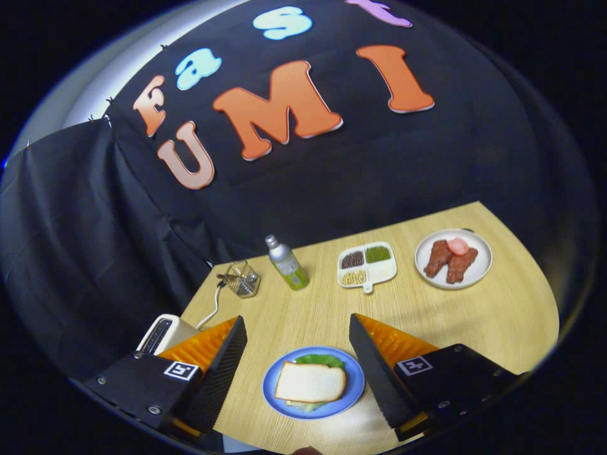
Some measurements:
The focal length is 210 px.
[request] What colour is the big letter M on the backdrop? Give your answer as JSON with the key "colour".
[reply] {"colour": "orange"}
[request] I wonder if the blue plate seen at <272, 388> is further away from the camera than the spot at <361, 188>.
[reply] no
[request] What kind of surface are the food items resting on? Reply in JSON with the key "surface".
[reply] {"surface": "light wooden tabletop"}
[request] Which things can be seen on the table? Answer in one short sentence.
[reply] There is a sandwich on a plate, a bottle, a divided dish of small foods, a plate of brown meat-like pieces, a small wire holder and a white toaster-like appliance.
